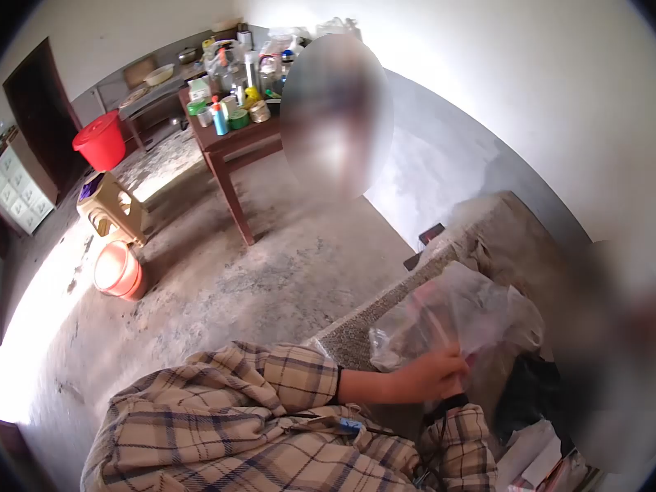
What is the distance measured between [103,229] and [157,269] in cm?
80.5

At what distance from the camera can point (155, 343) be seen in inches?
50.31

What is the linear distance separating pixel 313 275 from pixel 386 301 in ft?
3.138

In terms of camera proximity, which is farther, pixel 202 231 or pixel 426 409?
pixel 202 231

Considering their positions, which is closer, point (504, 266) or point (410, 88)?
point (504, 266)

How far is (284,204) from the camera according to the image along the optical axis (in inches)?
68.60

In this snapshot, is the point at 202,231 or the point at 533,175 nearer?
the point at 533,175

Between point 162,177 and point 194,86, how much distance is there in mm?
1355

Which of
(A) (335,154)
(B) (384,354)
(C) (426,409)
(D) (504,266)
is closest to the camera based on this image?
(C) (426,409)

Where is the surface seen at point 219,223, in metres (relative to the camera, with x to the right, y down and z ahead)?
(-0.788, -0.165, 1.716)

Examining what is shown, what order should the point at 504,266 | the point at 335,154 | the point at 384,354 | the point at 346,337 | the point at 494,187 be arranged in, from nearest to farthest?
the point at 384,354
the point at 346,337
the point at 504,266
the point at 494,187
the point at 335,154

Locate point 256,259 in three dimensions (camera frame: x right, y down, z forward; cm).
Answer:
(-45.5, 8.7, 156.7)

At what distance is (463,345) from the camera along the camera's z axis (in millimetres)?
334

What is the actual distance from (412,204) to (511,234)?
734 mm

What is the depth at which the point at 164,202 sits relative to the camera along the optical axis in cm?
185.1

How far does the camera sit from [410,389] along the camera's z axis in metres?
0.290

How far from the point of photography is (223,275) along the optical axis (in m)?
1.497

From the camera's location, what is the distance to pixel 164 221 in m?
1.748

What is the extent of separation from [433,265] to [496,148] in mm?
563

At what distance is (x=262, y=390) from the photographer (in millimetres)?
250

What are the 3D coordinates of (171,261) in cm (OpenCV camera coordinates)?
(-112.7, 10.5, 157.8)

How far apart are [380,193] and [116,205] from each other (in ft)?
6.478

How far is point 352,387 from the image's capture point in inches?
11.95
